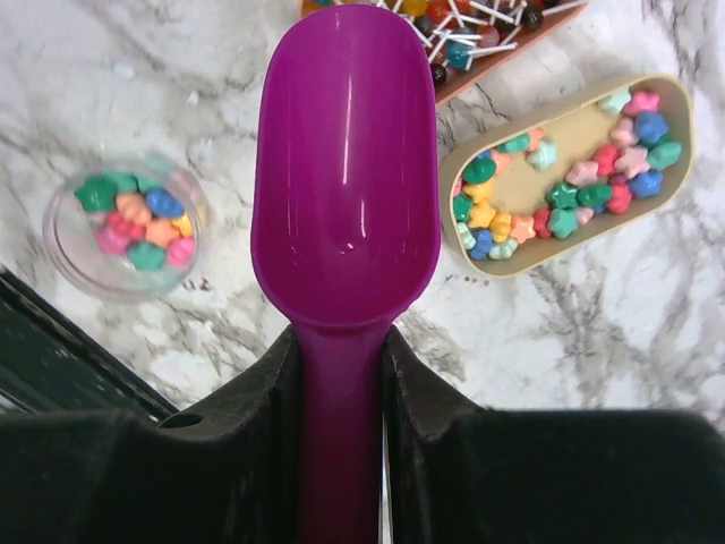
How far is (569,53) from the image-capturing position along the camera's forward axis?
32.3 centimetres

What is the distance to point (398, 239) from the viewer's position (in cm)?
14.2

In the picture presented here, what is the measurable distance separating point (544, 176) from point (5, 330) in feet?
1.386

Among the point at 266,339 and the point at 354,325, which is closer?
the point at 354,325

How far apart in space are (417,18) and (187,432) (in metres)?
0.279

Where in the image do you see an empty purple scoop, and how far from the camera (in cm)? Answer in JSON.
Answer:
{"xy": [346, 170], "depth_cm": 15.2}

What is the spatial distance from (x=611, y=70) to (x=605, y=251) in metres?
0.150

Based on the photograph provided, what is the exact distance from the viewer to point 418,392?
0.089 meters

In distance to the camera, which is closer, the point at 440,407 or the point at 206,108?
the point at 440,407

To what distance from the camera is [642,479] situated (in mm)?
31

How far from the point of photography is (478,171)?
0.309 m

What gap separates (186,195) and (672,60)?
379 mm

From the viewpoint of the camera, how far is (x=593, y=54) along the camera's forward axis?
32.6cm

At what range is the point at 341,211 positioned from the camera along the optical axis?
0.490 feet

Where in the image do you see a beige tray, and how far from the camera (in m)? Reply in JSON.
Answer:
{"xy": [566, 183], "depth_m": 0.350}

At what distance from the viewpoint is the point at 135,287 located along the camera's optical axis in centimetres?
32.7

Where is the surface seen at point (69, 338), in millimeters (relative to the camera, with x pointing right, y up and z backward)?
(-225, -48, -333)

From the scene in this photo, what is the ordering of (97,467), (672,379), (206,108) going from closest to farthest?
(97,467)
(206,108)
(672,379)

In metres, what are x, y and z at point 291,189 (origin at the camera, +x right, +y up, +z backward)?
(-0.024, 0.028, -0.146)
